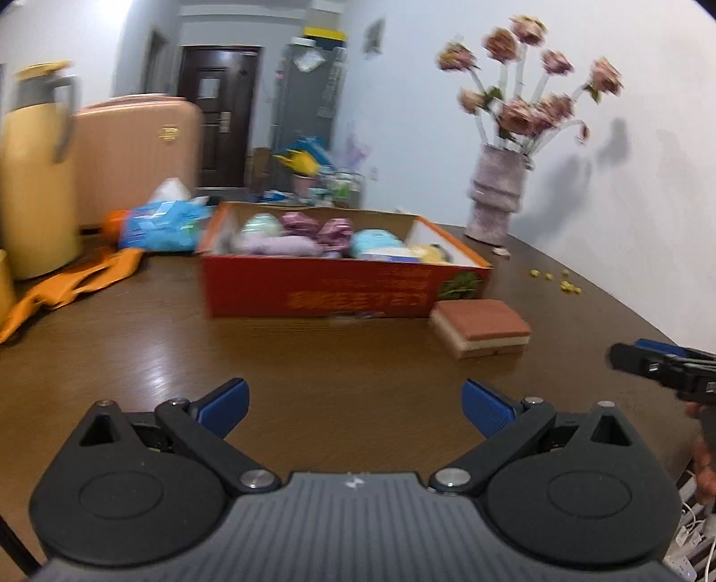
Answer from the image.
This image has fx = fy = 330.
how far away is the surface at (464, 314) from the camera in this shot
13.8 in.
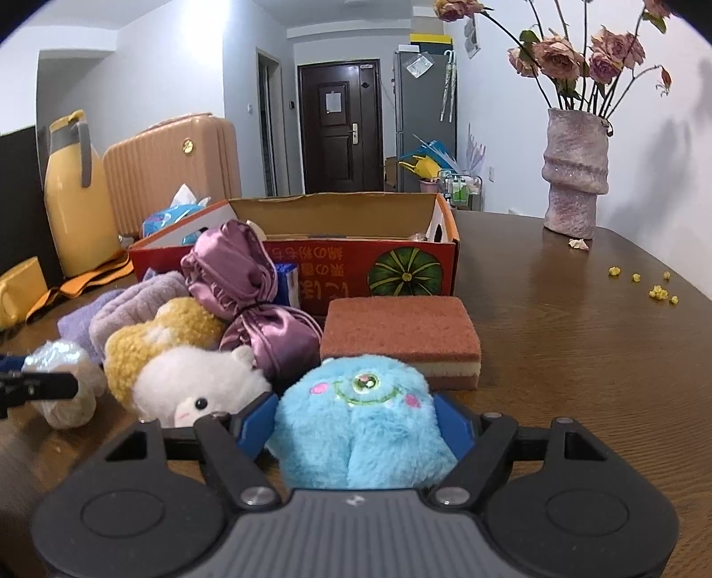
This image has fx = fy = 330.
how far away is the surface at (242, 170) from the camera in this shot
110.6 in.
